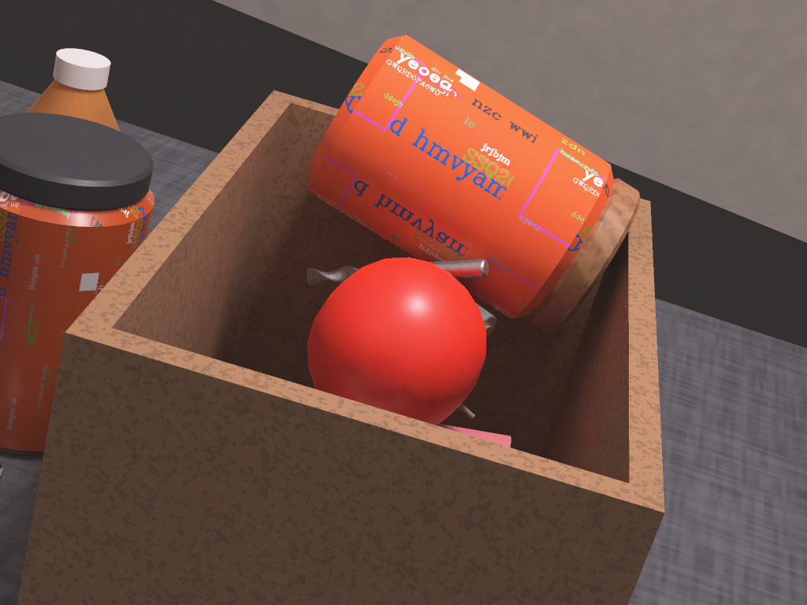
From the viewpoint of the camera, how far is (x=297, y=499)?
18.60 inches

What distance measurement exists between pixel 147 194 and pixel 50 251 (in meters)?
0.061

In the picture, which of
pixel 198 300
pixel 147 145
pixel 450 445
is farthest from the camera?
pixel 147 145

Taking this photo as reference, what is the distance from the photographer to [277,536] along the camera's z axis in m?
0.479

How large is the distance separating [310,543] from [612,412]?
139mm

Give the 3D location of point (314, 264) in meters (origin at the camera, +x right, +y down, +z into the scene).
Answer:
(-0.047, -0.020, 0.755)

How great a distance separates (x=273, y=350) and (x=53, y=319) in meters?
0.155

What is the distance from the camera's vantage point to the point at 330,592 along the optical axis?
19.11 inches

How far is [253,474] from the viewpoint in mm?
471

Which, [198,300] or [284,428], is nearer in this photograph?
[284,428]

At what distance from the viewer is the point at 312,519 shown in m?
0.475

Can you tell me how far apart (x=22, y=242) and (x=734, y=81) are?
2852 mm

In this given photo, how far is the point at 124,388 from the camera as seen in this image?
1.526ft

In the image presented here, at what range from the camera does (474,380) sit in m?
0.616

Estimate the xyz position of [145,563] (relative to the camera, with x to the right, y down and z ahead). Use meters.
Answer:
(-0.089, 0.090, 0.491)

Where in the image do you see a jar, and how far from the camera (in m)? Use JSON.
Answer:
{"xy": [472, 183], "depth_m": 0.634}

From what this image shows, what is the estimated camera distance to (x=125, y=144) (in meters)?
0.680

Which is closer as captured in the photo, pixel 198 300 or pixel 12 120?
pixel 198 300
